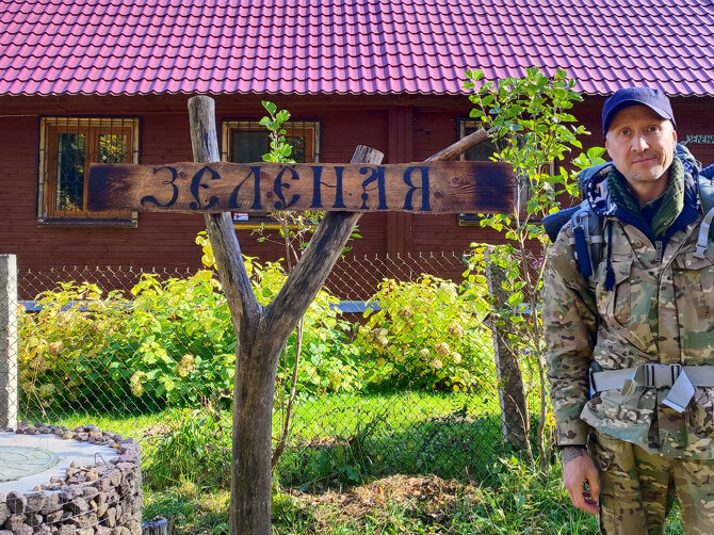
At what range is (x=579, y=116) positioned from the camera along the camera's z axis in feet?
32.6

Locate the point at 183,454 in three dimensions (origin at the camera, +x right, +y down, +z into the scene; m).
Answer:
(-1.15, 1.23, 4.60)

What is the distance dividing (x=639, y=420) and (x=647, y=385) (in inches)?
4.4

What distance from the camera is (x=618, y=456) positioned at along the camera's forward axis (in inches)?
89.3

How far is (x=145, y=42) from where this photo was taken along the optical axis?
1001 centimetres

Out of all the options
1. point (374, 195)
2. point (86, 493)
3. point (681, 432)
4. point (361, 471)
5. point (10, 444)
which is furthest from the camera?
point (361, 471)

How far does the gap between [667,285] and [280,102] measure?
25.9 feet

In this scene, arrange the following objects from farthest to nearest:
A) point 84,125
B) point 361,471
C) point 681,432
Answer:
point 84,125
point 361,471
point 681,432

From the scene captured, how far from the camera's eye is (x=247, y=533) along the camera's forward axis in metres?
2.63

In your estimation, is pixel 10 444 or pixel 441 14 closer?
pixel 10 444

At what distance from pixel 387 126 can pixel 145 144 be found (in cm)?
347

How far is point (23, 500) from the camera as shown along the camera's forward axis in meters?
3.01

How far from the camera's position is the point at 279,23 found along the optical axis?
1060 cm

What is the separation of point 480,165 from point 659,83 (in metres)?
8.13

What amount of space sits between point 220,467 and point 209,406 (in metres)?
0.40

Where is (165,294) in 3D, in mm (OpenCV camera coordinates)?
(-1784, 248, 6388)

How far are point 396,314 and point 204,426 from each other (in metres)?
2.80

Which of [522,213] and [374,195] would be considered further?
[522,213]

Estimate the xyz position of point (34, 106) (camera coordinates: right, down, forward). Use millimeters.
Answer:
(-4472, -2241, 9326)

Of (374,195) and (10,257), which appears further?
(10,257)

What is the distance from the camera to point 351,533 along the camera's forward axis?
12.5ft

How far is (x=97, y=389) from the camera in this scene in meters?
6.36

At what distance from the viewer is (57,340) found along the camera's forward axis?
20.5 ft
